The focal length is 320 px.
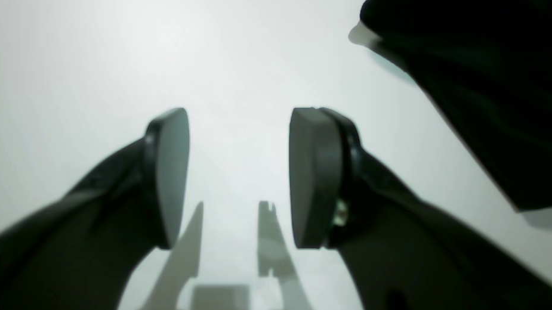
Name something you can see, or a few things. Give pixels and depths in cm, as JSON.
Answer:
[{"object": "shirt", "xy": [511, 80], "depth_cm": 22.0}]

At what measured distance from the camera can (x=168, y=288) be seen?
0.201 m

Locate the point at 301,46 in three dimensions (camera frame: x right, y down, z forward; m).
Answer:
(0.018, -0.079, 0.241)

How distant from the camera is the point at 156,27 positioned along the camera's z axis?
0.793 feet

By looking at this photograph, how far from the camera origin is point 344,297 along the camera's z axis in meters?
0.203

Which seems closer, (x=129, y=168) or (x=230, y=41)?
(x=129, y=168)

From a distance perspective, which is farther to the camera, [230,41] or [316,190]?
[230,41]

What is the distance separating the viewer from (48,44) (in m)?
0.237

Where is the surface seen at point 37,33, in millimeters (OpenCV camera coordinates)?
(-186, -95, 238)

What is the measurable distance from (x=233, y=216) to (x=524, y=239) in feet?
0.604

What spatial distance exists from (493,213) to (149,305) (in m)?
0.227

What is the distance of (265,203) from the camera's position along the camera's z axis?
21.5cm

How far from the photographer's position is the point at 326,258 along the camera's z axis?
0.208 metres

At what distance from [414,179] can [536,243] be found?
3.25 inches

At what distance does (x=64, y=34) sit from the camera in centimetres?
23.9

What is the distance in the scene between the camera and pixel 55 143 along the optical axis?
0.721ft

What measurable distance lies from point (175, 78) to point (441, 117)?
18.8cm
